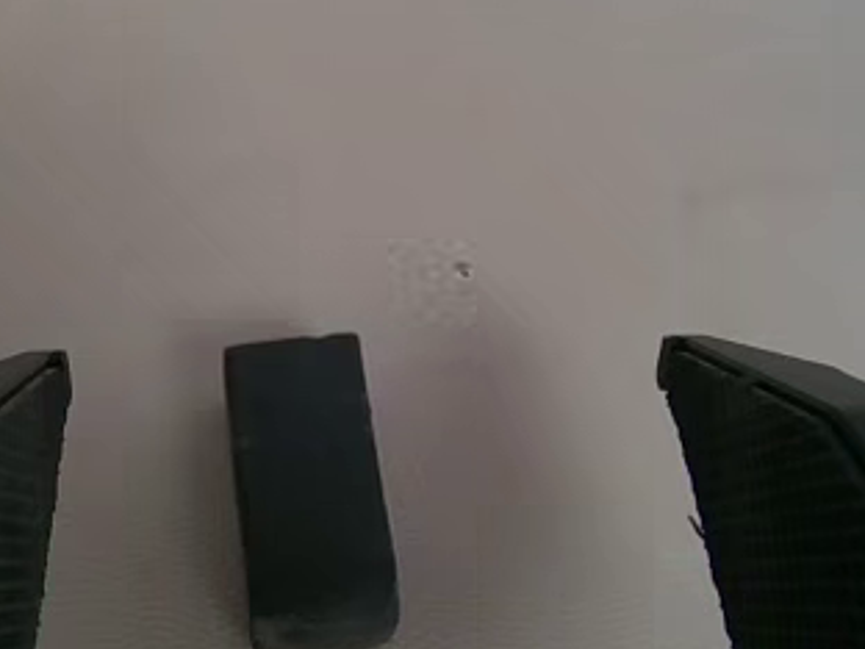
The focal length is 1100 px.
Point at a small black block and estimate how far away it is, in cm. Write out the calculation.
Pixel: (311, 492)
Endpoints: (235, 505), (384, 488)
Span in the image = sqrt((384 - 235)**2 + (505 - 488)**2) = 150 px
Physical span ~ 1.6 cm
Distance = focal length * physical span / span in the image = 1100 * 1.6 / 150 = 11.7 cm
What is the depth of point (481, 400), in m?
0.135
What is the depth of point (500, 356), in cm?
13.9
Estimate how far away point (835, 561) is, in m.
0.071
